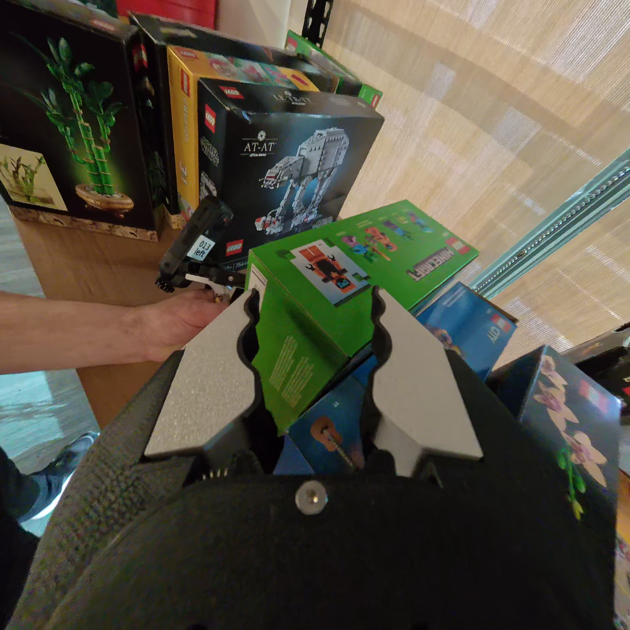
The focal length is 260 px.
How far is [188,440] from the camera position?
0.06m

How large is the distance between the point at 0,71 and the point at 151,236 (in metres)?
0.22

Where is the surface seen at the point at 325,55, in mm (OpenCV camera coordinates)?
(20, -491, 500)

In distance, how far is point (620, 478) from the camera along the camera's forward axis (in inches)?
9.69

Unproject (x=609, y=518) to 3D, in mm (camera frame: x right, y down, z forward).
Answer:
(146, 101, 131)

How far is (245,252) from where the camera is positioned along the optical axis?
46.0 centimetres

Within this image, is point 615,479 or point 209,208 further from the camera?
point 209,208

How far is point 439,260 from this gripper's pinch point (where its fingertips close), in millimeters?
141

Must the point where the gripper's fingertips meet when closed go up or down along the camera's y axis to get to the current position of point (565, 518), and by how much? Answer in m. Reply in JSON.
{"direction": "down", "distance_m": 0.054}

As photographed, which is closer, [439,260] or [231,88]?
[439,260]

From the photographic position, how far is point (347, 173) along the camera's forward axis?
0.47m

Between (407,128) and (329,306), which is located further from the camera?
(407,128)

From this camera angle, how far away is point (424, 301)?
0.20 metres

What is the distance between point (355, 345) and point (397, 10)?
2.202 feet

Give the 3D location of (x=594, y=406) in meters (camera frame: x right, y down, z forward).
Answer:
(0.190, 0.062, 0.180)

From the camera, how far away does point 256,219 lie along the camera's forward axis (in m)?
0.41

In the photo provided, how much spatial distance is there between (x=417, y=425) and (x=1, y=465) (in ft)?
3.56

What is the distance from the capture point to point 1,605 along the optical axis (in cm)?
36.4

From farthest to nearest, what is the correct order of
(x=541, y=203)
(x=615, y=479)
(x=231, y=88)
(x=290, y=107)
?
(x=541, y=203) > (x=290, y=107) > (x=231, y=88) > (x=615, y=479)

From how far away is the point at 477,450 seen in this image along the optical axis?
0.06m

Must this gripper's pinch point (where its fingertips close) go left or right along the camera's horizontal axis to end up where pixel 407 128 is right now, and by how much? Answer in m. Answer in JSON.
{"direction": "right", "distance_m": 0.197}

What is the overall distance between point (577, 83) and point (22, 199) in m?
0.81

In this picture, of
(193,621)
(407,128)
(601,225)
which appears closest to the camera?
(193,621)

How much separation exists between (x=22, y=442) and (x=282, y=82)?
1.67 m

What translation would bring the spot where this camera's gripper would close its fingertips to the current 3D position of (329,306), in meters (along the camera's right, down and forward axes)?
(0.008, 0.010, 0.004)

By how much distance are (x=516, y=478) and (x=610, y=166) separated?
1.833 ft

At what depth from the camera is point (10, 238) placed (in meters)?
1.60
